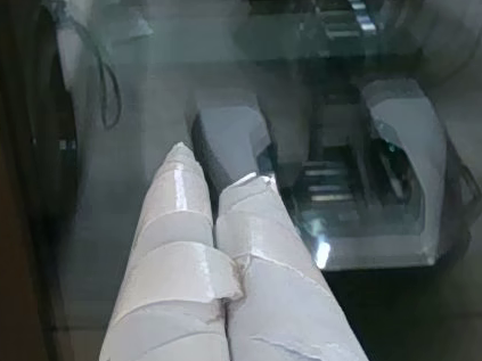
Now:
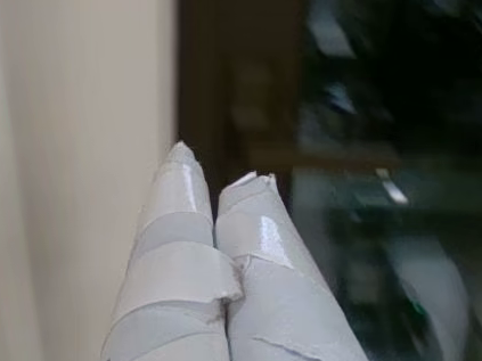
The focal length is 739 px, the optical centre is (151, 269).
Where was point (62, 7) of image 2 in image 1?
out of view
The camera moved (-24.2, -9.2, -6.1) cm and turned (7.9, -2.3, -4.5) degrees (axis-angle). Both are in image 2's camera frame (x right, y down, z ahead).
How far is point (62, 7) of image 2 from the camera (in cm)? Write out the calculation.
Match in image 1: out of view, so can't triangulate
Depth by eye ≈ 49.8 cm
